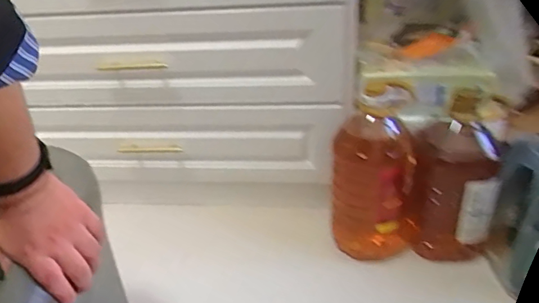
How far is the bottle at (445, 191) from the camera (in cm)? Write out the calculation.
Opposite edges: (450, 123), (447, 261)
True size ≈ 27.2 cm
Size in pixels = √((450 − 447)² + (261 − 123)²) = 138 px
Focal length ≈ 450 px
Distance from the camera = focal length × true size / size in pixels = 450 × 27.2 / 138 = 88.7 cm
